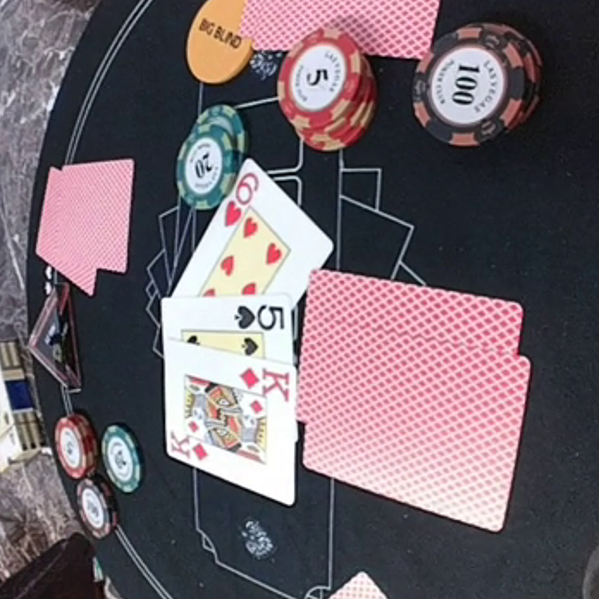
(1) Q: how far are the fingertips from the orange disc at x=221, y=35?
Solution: 24.5 cm
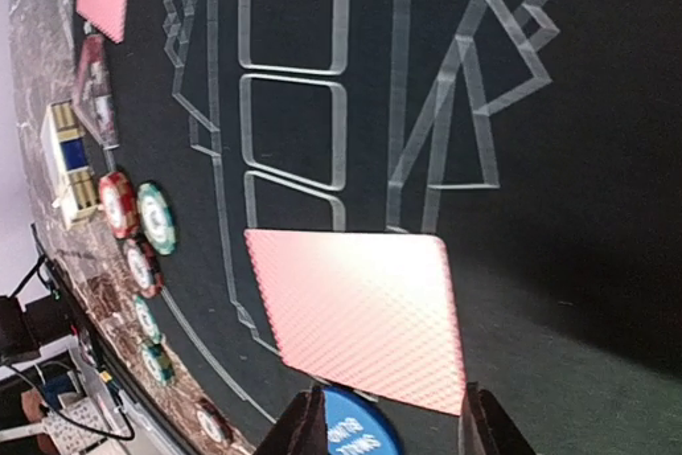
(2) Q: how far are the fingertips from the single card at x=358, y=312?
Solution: 5.5 cm
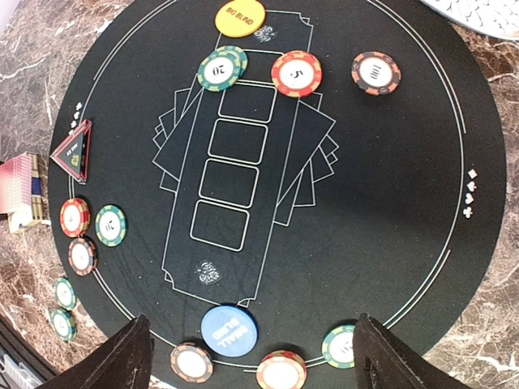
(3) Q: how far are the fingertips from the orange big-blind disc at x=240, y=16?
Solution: 26.3 cm
